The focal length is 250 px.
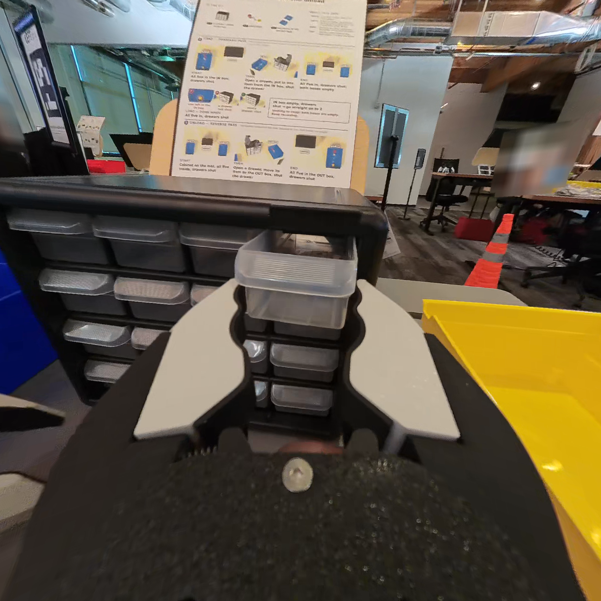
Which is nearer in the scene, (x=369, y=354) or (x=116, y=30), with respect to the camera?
(x=369, y=354)

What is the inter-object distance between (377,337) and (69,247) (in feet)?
0.739

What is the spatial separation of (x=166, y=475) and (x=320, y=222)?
5.07 inches

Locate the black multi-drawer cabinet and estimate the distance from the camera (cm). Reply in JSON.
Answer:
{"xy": [195, 201], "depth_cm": 15.1}

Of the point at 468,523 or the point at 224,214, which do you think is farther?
the point at 224,214

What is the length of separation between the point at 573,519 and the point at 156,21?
6059 mm

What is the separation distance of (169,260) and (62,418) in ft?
0.404

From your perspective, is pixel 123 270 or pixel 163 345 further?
pixel 123 270

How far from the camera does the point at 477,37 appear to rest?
3.738m

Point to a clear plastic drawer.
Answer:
(294, 286)

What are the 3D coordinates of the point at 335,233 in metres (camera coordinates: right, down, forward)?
(0.020, -0.039, 0.147)

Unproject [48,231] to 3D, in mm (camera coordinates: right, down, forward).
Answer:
(-167, -45, 167)

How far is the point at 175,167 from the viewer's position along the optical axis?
1.307ft

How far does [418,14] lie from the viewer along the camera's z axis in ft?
13.210

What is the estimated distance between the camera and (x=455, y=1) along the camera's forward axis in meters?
3.660

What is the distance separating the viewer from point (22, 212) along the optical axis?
170mm

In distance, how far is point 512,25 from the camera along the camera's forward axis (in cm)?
360.7

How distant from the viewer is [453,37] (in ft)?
12.535

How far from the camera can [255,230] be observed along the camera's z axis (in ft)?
0.510
